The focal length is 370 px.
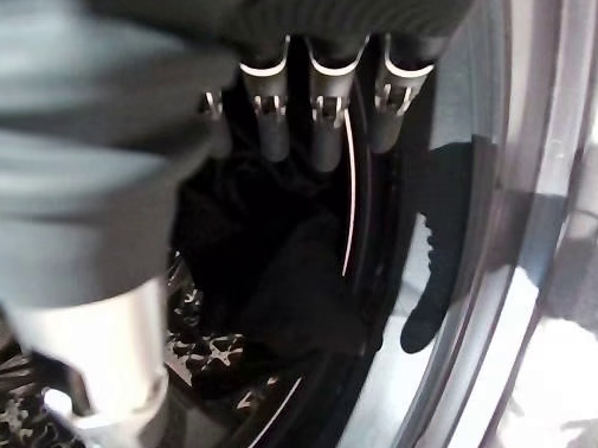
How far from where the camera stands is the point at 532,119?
177mm

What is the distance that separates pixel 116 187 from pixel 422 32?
0.198 ft

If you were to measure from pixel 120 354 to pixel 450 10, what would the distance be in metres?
0.089

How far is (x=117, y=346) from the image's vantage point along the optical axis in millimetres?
72

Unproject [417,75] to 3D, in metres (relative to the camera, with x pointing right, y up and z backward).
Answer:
(0.034, 0.042, -0.113)

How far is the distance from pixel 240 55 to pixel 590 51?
0.160m

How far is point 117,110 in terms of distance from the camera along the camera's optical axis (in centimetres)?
5.1

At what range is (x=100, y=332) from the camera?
0.069m

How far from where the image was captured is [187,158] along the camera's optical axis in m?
0.062

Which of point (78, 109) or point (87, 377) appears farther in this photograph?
point (87, 377)

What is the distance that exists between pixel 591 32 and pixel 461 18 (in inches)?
5.34

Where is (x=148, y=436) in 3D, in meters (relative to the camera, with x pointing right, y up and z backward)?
(-0.038, -0.054, -0.090)

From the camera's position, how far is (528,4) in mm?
154

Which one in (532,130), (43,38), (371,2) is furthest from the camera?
(532,130)

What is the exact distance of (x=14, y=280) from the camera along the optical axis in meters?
0.059

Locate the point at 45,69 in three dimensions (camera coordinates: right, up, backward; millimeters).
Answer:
(-30, 18, -44)

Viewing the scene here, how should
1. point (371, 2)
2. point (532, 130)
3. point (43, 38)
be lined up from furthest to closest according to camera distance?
point (532, 130), point (371, 2), point (43, 38)

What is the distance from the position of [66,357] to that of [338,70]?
0.339 ft

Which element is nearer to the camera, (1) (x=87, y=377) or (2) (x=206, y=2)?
(2) (x=206, y=2)

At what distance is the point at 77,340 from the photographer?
0.068 m

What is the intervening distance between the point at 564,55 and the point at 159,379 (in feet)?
0.641

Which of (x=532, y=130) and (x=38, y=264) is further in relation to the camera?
(x=532, y=130)

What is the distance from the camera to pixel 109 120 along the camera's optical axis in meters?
0.051
